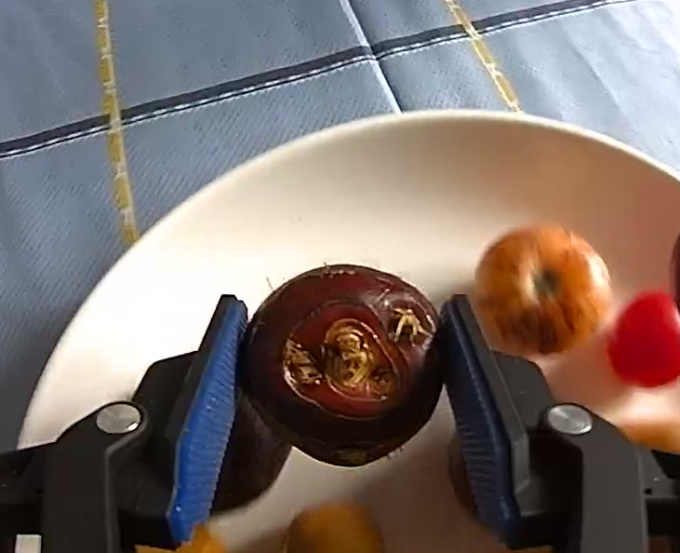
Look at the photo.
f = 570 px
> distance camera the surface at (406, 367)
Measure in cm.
The surface at (406, 367) sits about 10.9 cm away.
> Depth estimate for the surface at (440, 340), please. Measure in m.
The surface at (440, 340) sits about 0.115 m away.
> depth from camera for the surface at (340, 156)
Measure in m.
The surface at (340, 156) sits about 0.167 m away.
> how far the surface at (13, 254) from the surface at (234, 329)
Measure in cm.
It comes to 12.5 cm.
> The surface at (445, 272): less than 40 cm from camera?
yes
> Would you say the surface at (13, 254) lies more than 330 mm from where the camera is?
no
